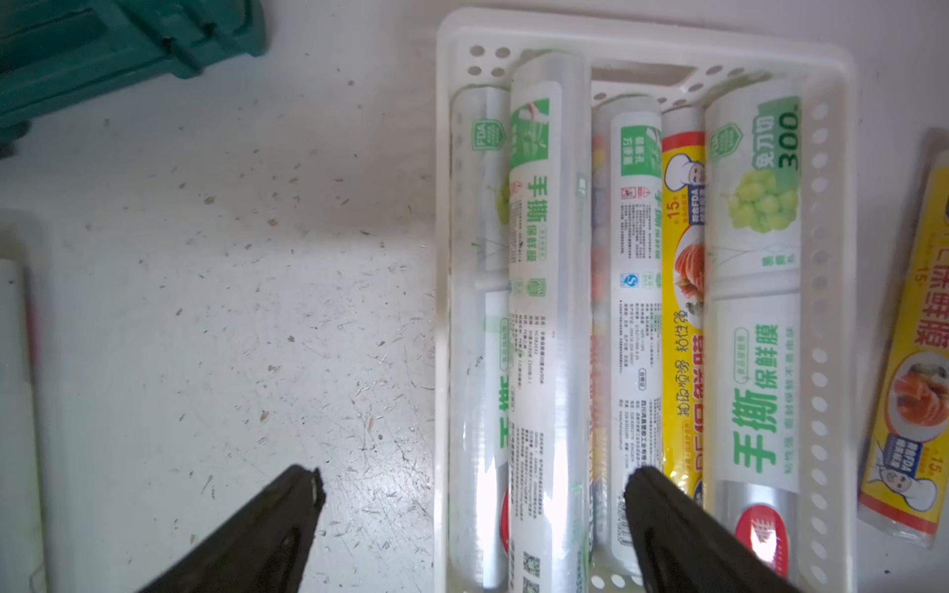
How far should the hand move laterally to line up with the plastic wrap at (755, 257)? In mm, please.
165 mm to the right, more or less.

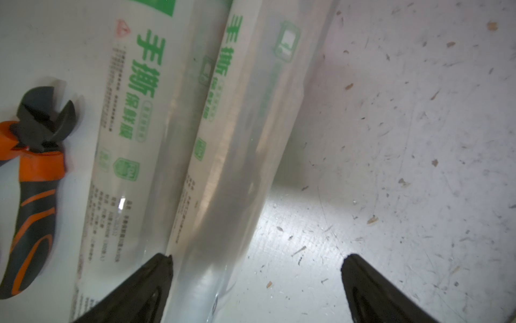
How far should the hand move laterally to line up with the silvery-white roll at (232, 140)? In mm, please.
12 mm to the left, more or less.

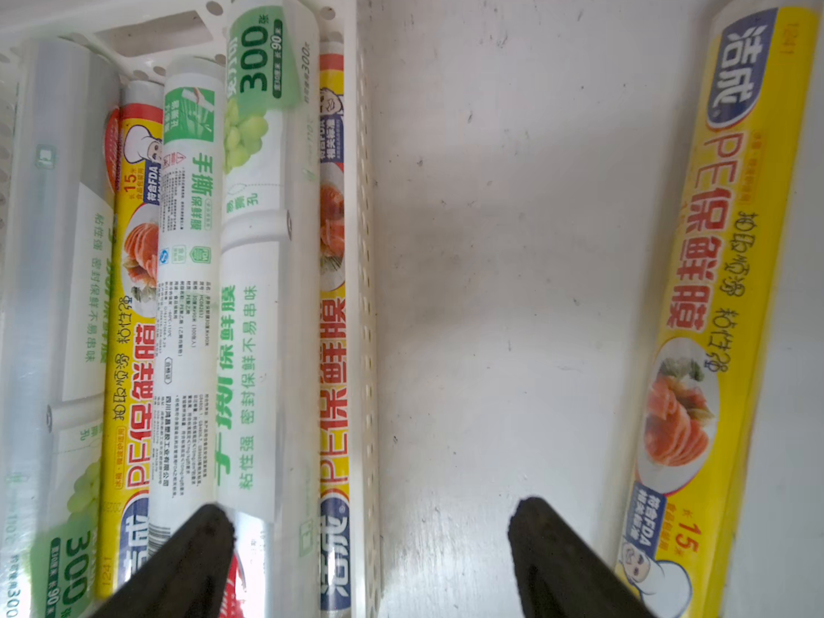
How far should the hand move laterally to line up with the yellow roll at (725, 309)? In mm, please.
165 mm to the right, more or less.

